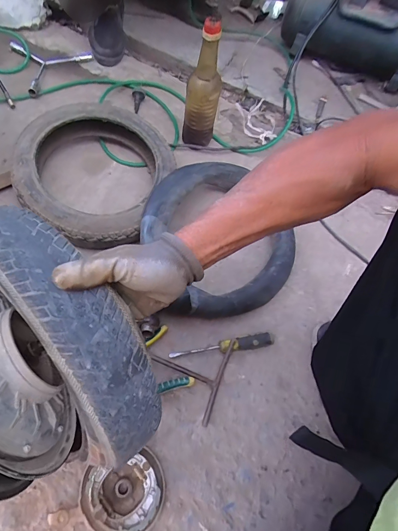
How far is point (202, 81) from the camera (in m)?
0.668
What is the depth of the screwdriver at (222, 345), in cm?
58.9
